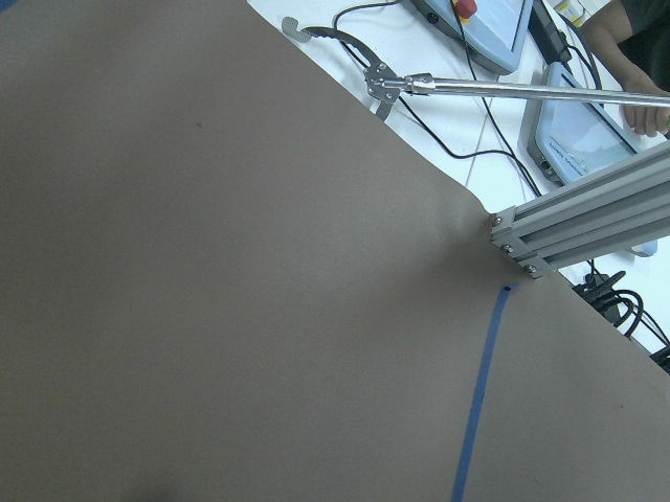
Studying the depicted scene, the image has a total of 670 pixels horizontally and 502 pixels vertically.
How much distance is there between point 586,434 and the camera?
431mm

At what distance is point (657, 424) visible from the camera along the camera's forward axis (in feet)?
1.650

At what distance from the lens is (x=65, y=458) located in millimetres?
220

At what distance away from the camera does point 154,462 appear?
9.41 inches

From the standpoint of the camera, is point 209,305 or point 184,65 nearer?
point 209,305

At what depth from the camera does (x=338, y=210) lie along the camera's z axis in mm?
351

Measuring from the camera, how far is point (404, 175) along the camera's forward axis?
0.400m

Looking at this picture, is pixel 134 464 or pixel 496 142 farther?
pixel 496 142

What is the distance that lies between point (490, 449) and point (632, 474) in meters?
0.197

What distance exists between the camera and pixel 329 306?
322 millimetres

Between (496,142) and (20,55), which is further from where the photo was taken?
(496,142)

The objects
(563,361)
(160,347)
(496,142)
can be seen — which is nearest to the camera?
(160,347)

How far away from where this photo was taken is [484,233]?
0.431 meters

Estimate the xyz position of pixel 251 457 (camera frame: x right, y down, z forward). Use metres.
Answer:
(-0.046, 0.111, 0.265)

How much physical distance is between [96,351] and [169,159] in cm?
11.8

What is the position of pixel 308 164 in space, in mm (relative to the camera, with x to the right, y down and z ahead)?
(-20, -64, 349)

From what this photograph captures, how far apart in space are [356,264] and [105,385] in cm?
17.7

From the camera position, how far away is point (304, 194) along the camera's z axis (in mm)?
338

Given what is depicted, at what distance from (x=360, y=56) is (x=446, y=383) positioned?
0.392m

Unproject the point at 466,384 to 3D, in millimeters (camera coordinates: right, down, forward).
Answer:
(99, 99, 368)

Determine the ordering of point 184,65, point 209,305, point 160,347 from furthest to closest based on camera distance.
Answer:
point 184,65
point 209,305
point 160,347

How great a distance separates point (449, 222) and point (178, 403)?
0.262 m

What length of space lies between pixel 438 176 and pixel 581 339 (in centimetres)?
21.7
